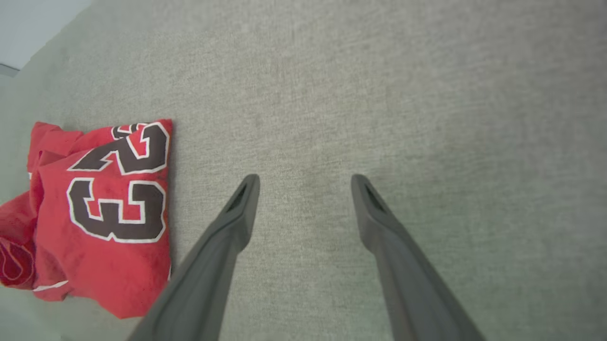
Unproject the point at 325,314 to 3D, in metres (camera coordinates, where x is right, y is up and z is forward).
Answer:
(0.013, -0.084, 0.132)

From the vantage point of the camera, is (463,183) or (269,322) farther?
(269,322)

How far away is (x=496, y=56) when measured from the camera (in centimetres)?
11.2

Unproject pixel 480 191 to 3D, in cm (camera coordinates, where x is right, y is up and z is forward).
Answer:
(8.6, -1.1, 11.0)

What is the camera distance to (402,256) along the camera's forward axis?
0.067 m

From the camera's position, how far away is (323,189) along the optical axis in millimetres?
137

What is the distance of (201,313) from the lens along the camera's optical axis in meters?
0.057

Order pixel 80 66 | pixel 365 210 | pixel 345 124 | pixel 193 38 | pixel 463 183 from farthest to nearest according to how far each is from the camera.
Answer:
pixel 80 66
pixel 193 38
pixel 345 124
pixel 463 183
pixel 365 210

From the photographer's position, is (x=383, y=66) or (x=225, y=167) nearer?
(x=383, y=66)

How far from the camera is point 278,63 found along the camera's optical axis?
0.158 metres

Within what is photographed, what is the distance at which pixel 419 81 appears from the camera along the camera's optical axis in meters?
0.124

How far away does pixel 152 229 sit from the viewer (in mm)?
163

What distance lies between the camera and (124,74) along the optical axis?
23.1cm

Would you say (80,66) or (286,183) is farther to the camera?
(80,66)

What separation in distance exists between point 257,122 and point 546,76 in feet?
0.512

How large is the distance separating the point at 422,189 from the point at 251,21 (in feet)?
0.551

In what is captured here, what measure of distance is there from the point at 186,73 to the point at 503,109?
216mm

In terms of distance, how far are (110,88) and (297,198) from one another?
0.245 meters

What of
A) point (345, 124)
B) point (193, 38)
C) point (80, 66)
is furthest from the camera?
point (80, 66)

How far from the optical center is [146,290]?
0.161m

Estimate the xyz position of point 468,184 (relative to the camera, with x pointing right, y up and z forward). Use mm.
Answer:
(81, -8, 112)

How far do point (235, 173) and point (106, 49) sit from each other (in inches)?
9.98

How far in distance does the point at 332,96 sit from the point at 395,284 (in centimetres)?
10.9
